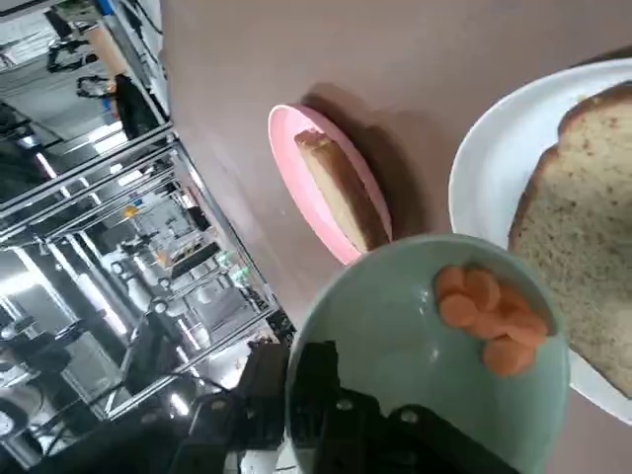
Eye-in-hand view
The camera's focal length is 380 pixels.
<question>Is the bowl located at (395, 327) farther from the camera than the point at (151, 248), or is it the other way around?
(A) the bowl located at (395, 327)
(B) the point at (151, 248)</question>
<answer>B</answer>
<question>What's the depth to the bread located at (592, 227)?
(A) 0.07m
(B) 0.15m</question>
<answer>B</answer>
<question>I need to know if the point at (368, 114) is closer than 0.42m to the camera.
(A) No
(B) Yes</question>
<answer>B</answer>
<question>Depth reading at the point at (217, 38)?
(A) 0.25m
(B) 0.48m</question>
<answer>B</answer>
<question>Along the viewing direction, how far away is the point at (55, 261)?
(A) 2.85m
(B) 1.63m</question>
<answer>A</answer>
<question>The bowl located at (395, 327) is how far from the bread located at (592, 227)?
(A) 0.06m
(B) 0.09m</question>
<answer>B</answer>
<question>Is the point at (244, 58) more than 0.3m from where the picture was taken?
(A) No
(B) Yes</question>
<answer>B</answer>
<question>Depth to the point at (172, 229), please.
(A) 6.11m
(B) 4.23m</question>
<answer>B</answer>
